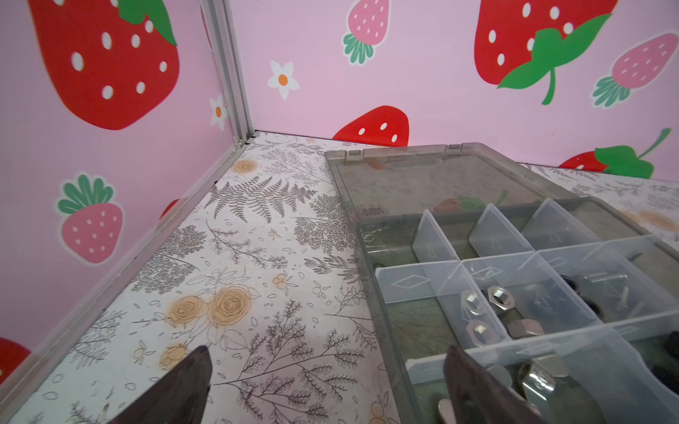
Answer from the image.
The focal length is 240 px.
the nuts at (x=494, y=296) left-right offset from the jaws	15.8 cm right
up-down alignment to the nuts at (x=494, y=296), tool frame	7.9 cm down
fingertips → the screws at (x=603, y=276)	29.3 cm
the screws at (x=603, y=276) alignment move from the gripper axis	26.1 cm right, 6.0 cm down
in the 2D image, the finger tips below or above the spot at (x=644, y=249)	below
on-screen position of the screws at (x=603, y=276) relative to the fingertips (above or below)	above
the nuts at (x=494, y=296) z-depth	23.1 cm
